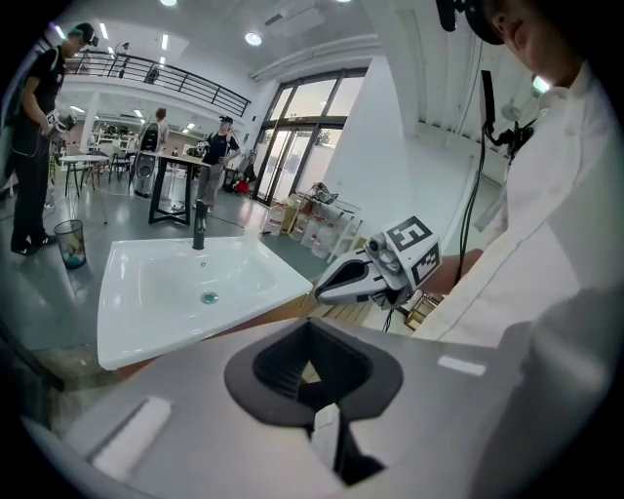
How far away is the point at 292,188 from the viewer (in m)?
3.462

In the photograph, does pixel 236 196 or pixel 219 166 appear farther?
pixel 236 196

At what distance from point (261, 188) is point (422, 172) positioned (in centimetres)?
397.1

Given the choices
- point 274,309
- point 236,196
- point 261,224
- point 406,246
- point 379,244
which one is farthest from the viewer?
point 236,196

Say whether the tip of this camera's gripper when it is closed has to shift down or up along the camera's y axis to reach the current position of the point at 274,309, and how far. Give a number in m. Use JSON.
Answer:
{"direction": "down", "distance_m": 0.130}

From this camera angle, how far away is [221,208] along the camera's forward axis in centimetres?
249.4

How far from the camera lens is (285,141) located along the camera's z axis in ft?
11.394

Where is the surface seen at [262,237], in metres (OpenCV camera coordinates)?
(-0.700, -0.155, 2.094)

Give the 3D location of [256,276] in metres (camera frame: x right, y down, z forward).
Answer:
(-0.202, 0.108, 0.531)

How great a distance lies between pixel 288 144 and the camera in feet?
11.349

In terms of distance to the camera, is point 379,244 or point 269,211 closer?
point 379,244

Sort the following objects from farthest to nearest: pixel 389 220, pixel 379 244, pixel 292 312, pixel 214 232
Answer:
pixel 389 220, pixel 214 232, pixel 292 312, pixel 379 244

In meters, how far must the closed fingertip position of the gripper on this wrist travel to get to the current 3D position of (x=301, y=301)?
0.451

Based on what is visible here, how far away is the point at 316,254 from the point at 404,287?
6.760ft

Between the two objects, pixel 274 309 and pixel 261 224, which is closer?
pixel 274 309

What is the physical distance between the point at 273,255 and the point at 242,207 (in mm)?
2883

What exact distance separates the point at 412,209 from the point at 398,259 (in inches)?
90.19

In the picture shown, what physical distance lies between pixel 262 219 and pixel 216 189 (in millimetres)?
994

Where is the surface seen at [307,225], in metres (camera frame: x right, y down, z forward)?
(-0.047, -0.361, 2.358)

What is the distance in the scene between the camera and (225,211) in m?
2.442

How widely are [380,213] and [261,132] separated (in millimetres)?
4472

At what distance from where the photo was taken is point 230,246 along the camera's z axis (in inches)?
22.71

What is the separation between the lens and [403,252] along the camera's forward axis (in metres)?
0.172

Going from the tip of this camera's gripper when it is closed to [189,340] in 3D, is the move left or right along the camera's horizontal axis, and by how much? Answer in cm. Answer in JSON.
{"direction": "left", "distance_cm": 24.5}

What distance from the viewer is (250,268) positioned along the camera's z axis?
54.9cm

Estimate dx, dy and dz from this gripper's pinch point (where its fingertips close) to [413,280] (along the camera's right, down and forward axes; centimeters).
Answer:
(13.0, -1.0, 6.1)

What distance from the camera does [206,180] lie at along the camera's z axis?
1.878 meters
